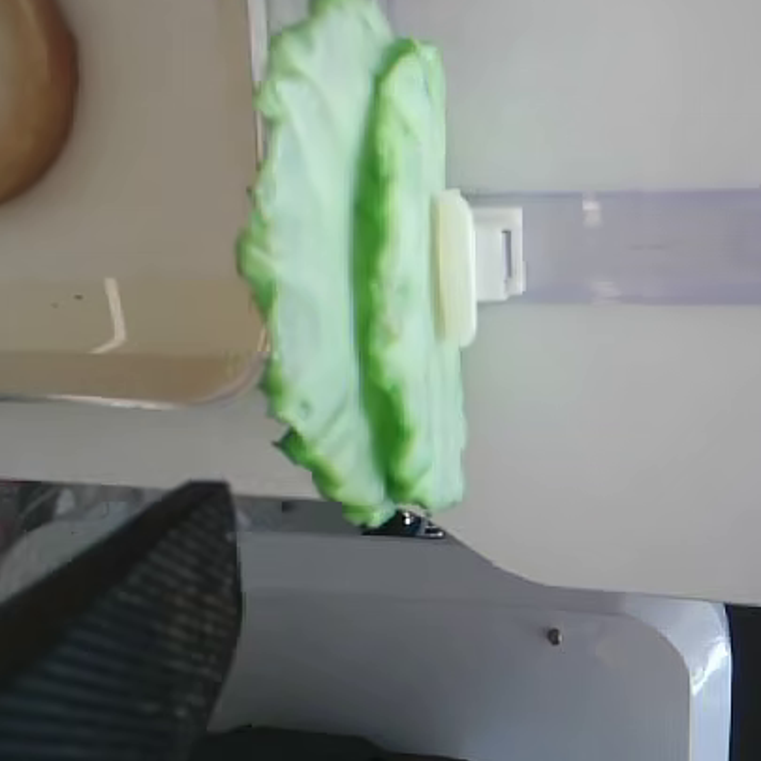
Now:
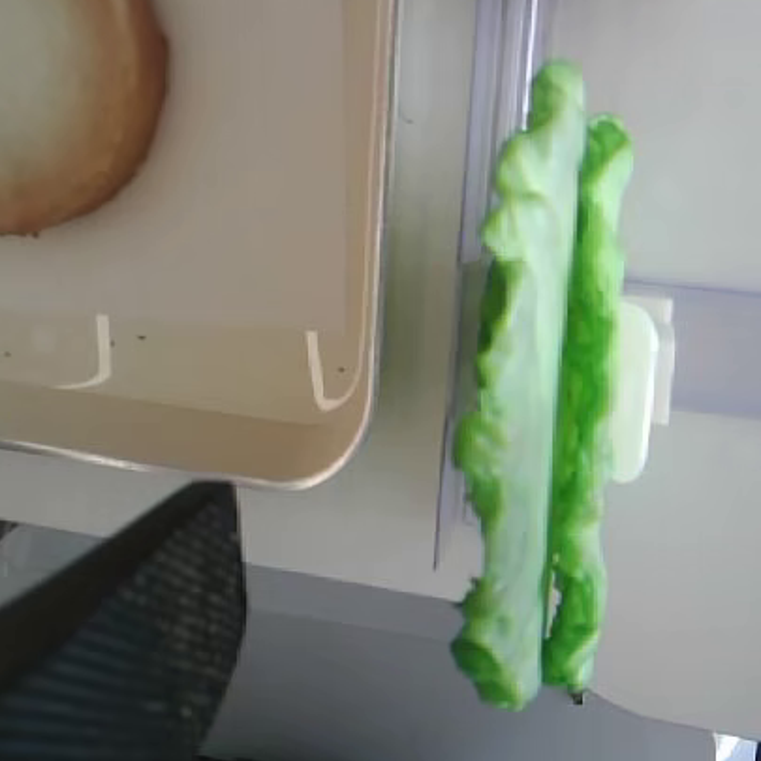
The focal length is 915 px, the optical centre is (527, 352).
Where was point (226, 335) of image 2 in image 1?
[150, 286]
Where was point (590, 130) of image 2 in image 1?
[391, 46]
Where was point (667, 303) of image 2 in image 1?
[517, 211]
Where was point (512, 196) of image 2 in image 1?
[276, 72]
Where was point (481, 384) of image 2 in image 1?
[254, 208]
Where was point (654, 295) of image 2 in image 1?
[506, 206]
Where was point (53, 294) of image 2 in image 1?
[2, 268]
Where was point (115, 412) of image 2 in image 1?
[63, 363]
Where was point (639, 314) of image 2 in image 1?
[456, 197]
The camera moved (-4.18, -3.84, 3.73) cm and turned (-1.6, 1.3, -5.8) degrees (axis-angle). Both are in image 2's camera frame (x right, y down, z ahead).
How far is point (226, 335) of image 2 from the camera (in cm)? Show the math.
Match in image 1: (150, 286)
Lens distortion: small
Corrected for the turn = (150, 286) rotated by (1.6, -1.3, 5.8) degrees = (134, 220)
Shift in y = 220 − 335 = -115 px
Pixels from centre = 220 − 352 = -132 px
Depth = (focal length × move down − pixels from centre × move ahead) ÷ shift = (915 × (-3.84) − (-132) × 3.73) ÷ (-115) = (-3513.6 − (-492.36)) ÷ (-115) = -3021.24 ÷ (-115) = 26.3 cm
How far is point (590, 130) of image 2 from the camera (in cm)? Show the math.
Match in image 1: (391, 46)
Lens distortion: small
Corrected for the turn = (391, 46) rotated by (1.6, -1.3, 5.8) degrees = (402, 3)
Shift in x = 402 − 590 = -188 px
Pixels from centre = 402 − 527 = -125 px
Depth = (focal length × move right − pixels from centre × move ahead) ÷ shift = (915 × (-4.18) − (-125) × 3.73) ÷ (-188) = (-3824.7 − (-466.25)) ÷ (-188) = -3358.45 ÷ (-188) = 17.9 cm
